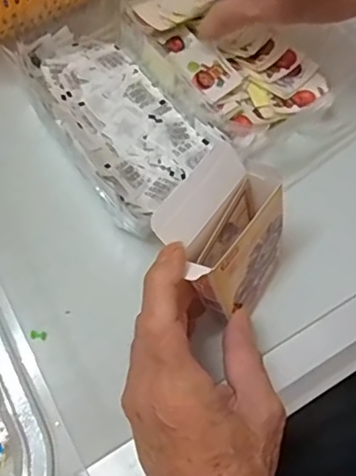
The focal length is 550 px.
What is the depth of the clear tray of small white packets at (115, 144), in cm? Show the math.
Edge pixels: (3, 47), (152, 214)
Real span ≈ 16.1 cm
Span in pixels = √((152 - 3)² + (214 - 47)²) = 224 px
Depth = focal length · real span / span in pixels = 550 · 16.1 / 224 = 39.5 cm
